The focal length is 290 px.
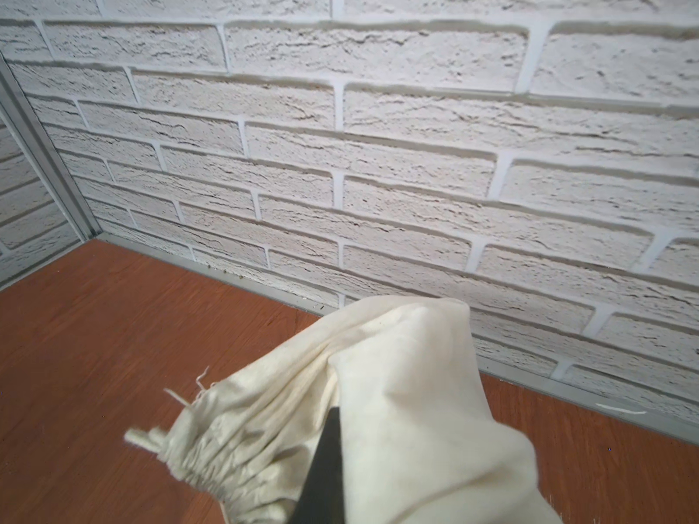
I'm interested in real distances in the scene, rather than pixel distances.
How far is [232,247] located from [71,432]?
29.3 cm

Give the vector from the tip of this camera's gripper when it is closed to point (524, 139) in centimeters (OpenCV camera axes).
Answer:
(15.8, -15.4, 17.0)

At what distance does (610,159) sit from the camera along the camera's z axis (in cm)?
24.9

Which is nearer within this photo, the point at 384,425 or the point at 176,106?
the point at 384,425

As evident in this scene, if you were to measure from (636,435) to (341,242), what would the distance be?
402mm

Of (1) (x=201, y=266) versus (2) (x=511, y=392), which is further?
(1) (x=201, y=266)

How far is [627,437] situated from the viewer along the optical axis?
12.98 inches

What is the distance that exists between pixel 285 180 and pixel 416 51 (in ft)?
0.694

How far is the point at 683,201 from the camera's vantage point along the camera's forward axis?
0.245 metres

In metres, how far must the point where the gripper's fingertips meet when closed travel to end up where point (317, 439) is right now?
0.013

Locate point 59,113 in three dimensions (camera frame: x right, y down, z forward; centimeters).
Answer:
(-49.7, -23.8, 50.2)

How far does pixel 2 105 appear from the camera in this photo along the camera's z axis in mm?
502

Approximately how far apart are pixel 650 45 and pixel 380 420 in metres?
0.305

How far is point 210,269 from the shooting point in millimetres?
563

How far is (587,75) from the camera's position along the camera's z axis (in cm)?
22.6

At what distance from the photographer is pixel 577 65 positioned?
0.225m

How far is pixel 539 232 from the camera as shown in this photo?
11.97 inches

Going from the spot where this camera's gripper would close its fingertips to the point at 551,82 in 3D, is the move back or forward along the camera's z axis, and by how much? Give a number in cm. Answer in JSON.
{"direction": "forward", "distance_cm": 14.1}

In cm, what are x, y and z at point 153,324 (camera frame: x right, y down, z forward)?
(-29.7, 8.8, 44.8)

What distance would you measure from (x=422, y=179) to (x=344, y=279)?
0.193 meters

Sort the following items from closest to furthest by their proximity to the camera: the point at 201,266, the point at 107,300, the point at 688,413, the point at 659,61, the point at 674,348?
the point at 659,61, the point at 674,348, the point at 688,413, the point at 107,300, the point at 201,266

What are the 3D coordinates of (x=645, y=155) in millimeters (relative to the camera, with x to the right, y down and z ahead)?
(244, -82, 239)

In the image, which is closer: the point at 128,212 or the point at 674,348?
the point at 674,348

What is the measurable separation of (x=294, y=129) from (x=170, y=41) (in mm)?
175

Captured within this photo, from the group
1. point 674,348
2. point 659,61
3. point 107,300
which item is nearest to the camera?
point 659,61

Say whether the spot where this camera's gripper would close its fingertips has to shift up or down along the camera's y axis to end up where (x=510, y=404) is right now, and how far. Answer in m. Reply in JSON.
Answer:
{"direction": "down", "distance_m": 0.111}

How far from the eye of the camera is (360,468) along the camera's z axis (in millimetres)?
64
